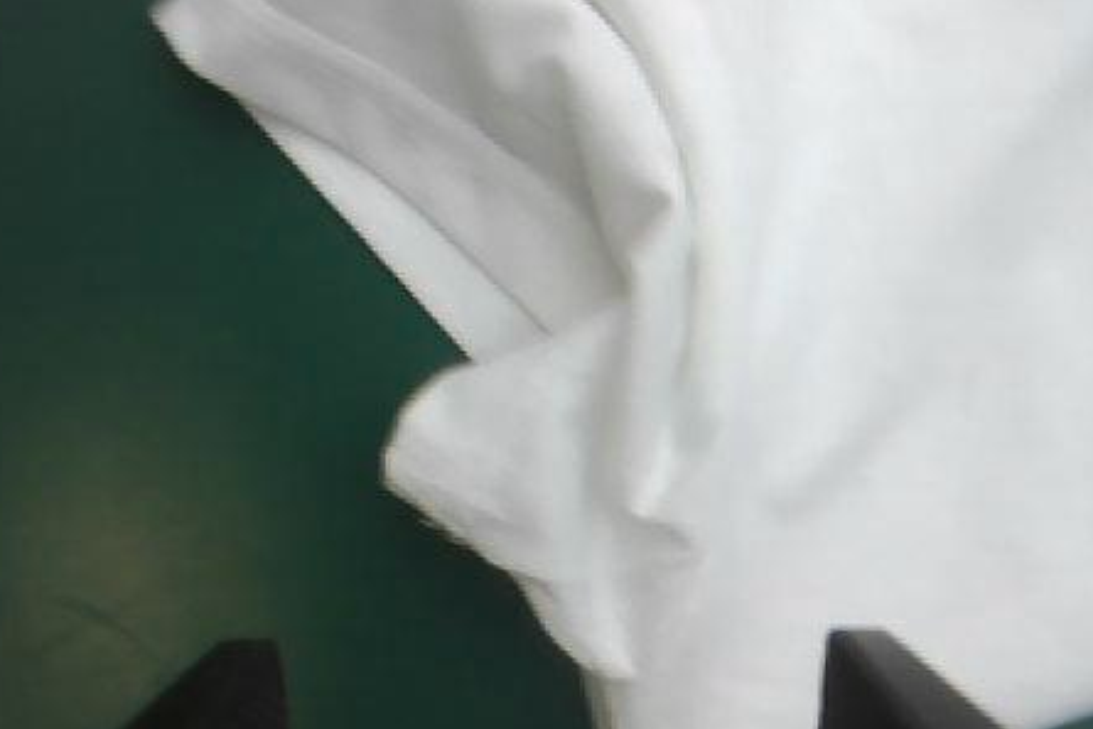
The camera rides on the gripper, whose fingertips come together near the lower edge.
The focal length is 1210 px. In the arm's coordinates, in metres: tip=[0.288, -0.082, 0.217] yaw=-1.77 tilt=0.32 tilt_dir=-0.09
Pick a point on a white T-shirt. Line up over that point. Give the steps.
White T-shirt: at (865, 227)
Where the gripper would land: (574, 520)
Gap right in the image ≈ 0.060 m
Gap up in the image ≈ 0.059 m
Image right, in the arm's axes = (cos(yaw), sin(yaw)) = (cos(-1.77), sin(-1.77)) = (-0.198, -0.980)
Image up, in the arm's axes = (-sin(yaw), cos(yaw)) = (0.980, -0.198)
Move = gap right × image right + gap up × image up = 0.060 × (-0.198, -0.980) + 0.059 × (0.980, -0.198) = (0.046, -0.070) m
Goal = tip + move = (0.288, -0.082) + (0.046, -0.070) = (0.334, -0.152) m
Distance to move = √(0.046² + (-0.070)²) = 0.084 m
Already lined up (within 0.02 m)? 0.084 ≥ 0.02, so no
